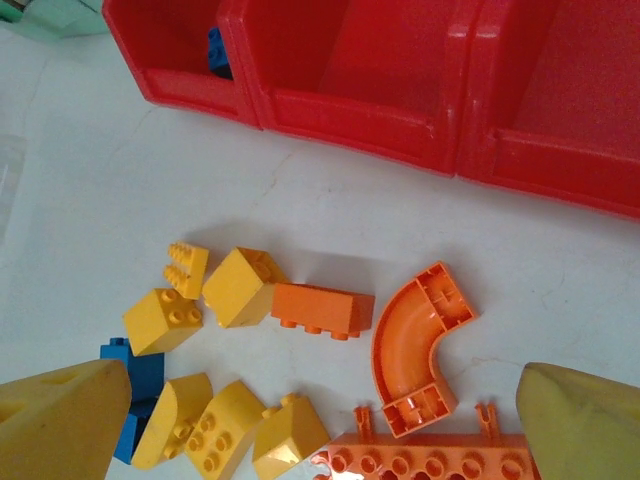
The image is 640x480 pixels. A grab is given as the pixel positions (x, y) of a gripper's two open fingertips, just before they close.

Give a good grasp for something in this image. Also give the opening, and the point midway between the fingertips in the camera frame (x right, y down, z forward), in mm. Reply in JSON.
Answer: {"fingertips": [[324, 349], [335, 269]], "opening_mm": 46, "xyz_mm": [7, 40, 226]}

